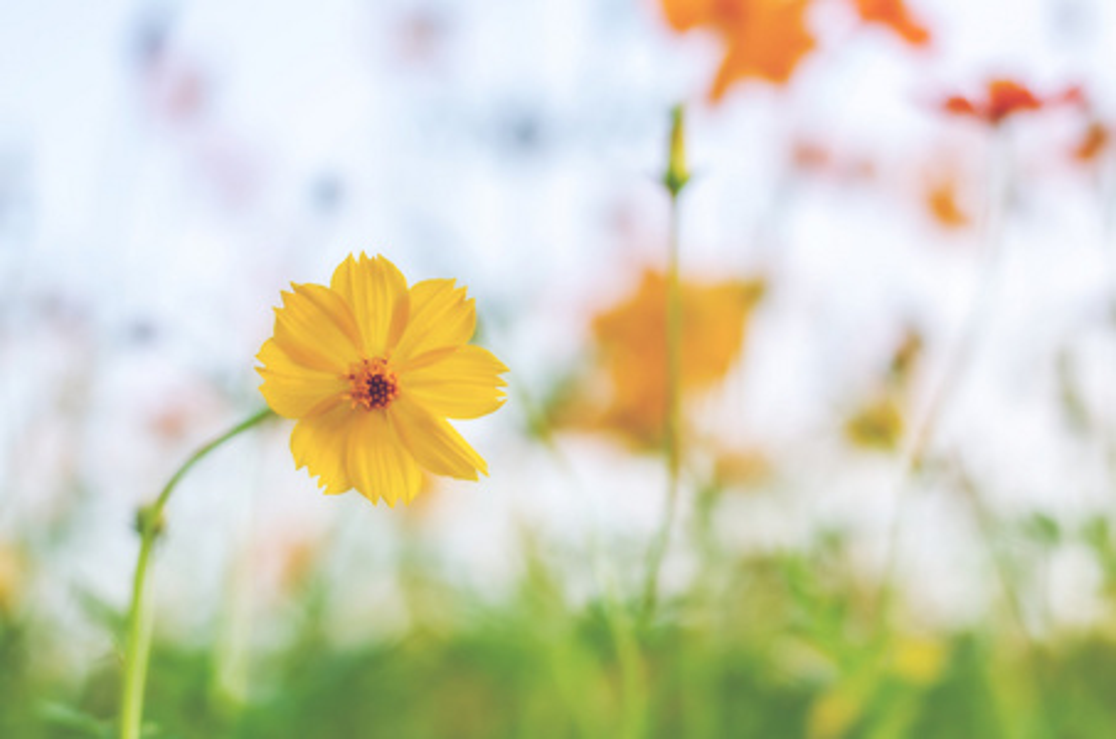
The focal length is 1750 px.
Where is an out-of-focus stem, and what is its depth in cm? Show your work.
Position in the image: (673, 363)
Edges: (649, 619), (678, 107)
Size in the image = √((678 - 649)² + (619 - 107)²) = 513 px
Actual size ≈ 12.9 cm
Distance from the camera = focal length · actual size / size in the image = 1750 · 12.9 / 513 = 44.0 cm
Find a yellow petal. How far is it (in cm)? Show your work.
Position in the image: (459, 383)
Edges: (402, 390), (503, 380)
Size in the image = √((503 - 402)² + (390 - 380)²) = 101 px
Actual size ≈ 2.1 cm
Distance from the camera = focal length · actual size / size in the image = 1750 · 2.1 / 101 = 36.4 cm
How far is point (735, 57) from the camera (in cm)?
70.0
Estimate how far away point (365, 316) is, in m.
0.359
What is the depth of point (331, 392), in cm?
36.0
